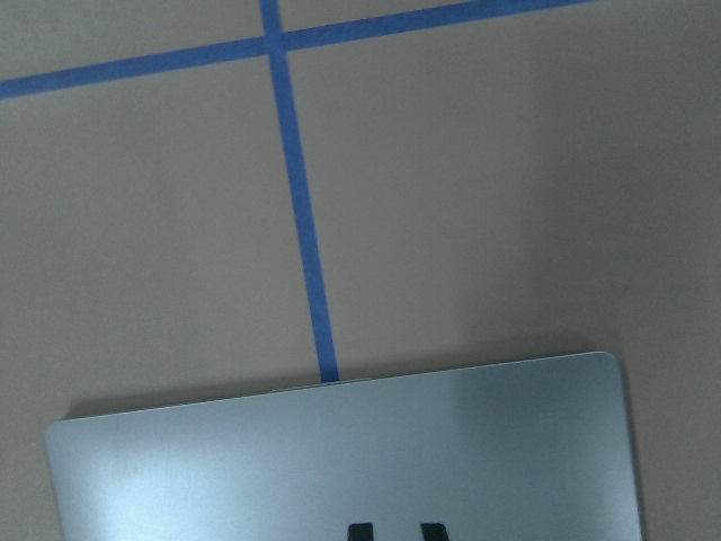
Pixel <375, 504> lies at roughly 281 millimetres from the camera.
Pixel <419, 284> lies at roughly 281 millimetres from the camera.
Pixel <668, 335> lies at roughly 275 millimetres from the camera.
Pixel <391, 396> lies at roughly 278 millimetres from the camera.
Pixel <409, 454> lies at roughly 279 millimetres from the camera.
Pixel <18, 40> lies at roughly 282 millimetres from the camera.
